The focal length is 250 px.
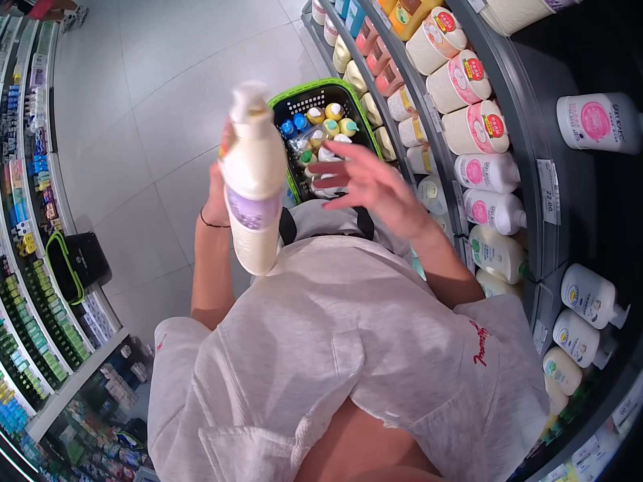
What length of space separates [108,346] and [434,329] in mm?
2277

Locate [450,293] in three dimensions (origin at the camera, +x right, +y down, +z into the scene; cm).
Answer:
(19.4, 7.7, 32.8)

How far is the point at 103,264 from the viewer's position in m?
1.398

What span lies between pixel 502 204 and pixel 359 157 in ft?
1.322

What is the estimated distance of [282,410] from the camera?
166 millimetres

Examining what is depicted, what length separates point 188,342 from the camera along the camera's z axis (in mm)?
251

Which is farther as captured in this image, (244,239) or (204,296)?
(204,296)

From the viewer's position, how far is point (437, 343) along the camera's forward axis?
0.645 feet

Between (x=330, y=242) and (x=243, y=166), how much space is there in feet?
0.697

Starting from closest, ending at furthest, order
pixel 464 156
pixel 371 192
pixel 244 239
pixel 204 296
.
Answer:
pixel 371 192, pixel 244 239, pixel 204 296, pixel 464 156

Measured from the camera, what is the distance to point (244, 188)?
194 millimetres

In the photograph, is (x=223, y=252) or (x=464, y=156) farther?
(x=464, y=156)

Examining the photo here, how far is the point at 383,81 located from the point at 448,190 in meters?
0.449

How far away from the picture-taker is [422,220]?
0.845ft

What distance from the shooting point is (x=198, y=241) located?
32.5 cm

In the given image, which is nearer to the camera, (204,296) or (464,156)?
(204,296)

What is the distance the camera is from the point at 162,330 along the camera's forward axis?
27.8 centimetres

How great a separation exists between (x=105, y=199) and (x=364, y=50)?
193.7 cm

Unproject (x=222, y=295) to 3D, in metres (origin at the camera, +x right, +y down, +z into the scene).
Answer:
(-0.151, 0.085, 0.353)

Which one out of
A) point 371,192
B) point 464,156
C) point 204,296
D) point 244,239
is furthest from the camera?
point 464,156

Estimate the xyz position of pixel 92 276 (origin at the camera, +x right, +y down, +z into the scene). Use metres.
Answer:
(-1.750, 0.285, 1.272)

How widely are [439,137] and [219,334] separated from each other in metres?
0.639

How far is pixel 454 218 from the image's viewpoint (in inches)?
24.42
